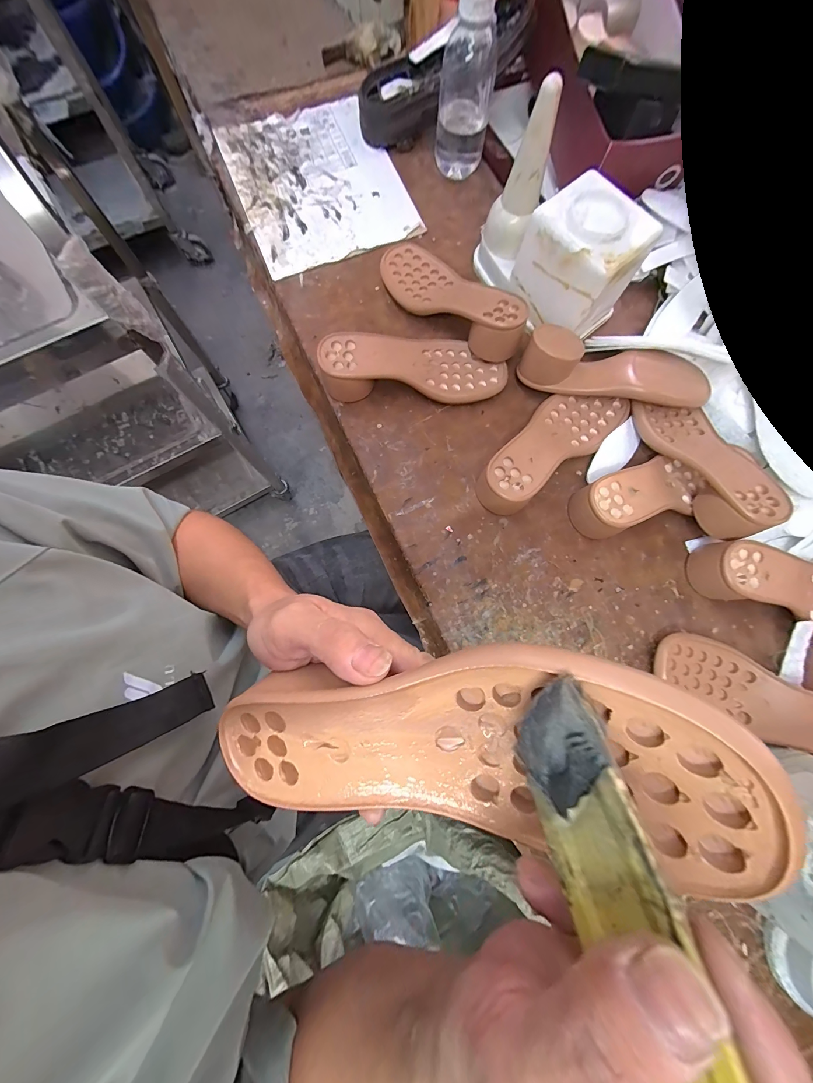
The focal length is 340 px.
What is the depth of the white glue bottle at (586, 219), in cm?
39.3
